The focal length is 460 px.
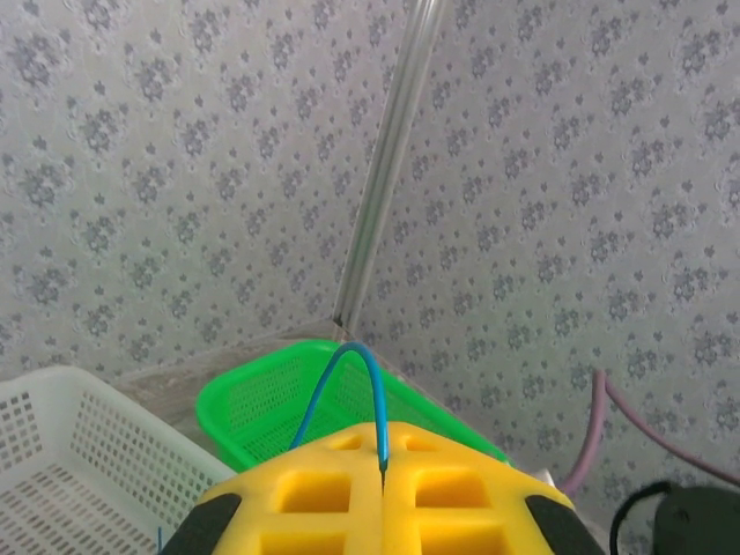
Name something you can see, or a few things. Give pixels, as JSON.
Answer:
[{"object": "blue cable", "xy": [379, 405]}]

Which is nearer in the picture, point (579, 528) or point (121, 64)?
point (579, 528)

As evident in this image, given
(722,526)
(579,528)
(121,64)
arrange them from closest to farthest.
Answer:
(579,528)
(722,526)
(121,64)

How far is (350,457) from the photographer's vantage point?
75mm

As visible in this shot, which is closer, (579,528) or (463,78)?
(579,528)

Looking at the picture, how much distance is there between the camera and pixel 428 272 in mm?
862

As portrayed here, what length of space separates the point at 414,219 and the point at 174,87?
464 mm

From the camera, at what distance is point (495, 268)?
2.517ft

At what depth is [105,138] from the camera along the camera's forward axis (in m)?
0.525

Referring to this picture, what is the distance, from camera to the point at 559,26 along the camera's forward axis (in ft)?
2.098

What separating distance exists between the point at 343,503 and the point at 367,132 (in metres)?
0.808

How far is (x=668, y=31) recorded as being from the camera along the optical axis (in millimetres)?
557

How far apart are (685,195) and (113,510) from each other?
30.40 inches

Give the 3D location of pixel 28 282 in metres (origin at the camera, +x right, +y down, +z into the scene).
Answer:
(-0.414, 0.005, 0.535)

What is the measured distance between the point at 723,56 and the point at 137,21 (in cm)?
67.1

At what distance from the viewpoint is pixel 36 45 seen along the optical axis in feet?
1.457

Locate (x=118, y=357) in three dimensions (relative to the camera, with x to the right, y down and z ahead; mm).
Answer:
(-381, 118, 668)

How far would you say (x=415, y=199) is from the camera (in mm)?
855
